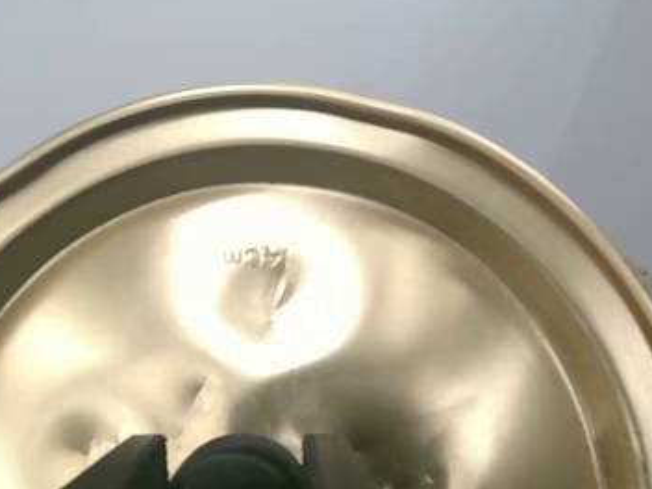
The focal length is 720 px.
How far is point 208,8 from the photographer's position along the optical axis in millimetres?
525

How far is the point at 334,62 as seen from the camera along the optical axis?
1.829 feet

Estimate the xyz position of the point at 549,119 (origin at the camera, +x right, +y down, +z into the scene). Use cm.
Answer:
(19.0, -10.6, 62.3)

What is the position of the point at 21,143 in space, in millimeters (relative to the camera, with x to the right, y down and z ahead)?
(-201, -66, 475)

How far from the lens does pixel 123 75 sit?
502 mm

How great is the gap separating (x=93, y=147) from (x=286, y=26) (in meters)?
0.424

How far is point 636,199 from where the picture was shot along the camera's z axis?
2.143 feet

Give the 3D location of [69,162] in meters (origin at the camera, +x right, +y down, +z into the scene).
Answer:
(-0.052, -0.017, 0.147)

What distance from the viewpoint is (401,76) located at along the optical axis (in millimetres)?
577

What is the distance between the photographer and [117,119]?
148mm

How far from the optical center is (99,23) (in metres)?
0.499

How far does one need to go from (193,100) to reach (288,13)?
42.5 centimetres

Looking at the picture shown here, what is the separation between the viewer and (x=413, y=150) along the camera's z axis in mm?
142

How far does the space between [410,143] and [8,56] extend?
418 millimetres

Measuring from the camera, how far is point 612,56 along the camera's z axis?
65.1cm
